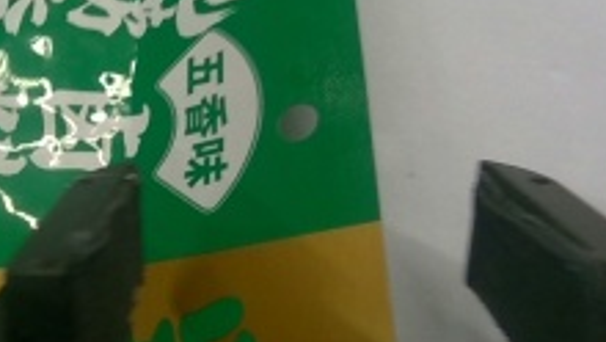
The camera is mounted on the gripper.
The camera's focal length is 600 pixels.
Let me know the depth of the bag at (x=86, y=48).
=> I'd say 13.7 centimeters.
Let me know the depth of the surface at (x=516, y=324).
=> I'd say 8.4 centimeters.
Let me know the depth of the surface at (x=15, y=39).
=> I'd say 13.7 centimeters.
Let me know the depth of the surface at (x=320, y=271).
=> I'd say 10.2 centimeters.
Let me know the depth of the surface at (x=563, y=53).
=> I'd say 14.8 centimeters.
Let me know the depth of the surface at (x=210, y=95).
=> I'd say 12.6 centimeters.
